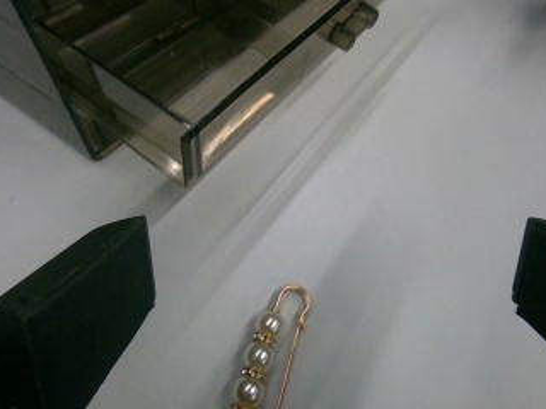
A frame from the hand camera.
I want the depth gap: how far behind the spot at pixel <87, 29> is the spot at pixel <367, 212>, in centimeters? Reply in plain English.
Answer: 5.0 cm behind.
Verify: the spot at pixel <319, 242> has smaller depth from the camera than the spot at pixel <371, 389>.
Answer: No
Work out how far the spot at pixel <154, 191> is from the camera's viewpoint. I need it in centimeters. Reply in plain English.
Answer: Around 18.3 cm.
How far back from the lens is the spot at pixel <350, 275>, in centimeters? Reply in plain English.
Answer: 17.4 cm.
